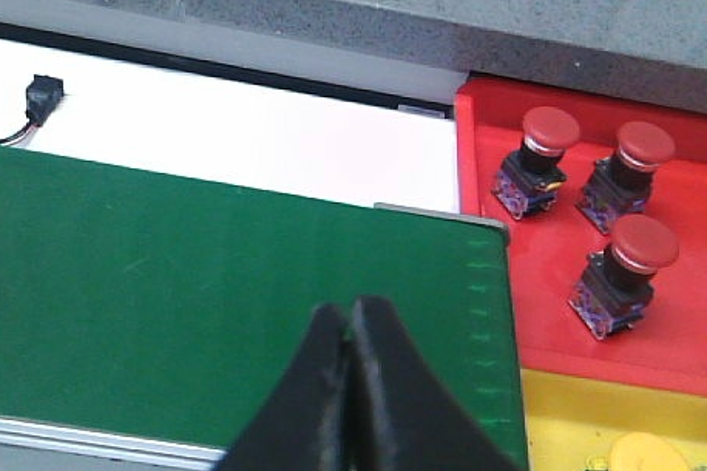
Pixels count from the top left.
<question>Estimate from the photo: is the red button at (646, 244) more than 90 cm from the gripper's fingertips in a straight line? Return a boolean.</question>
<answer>False</answer>
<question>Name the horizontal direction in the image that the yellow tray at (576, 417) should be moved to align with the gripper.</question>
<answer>Left</answer>
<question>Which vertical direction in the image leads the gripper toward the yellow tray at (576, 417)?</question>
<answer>Down</answer>
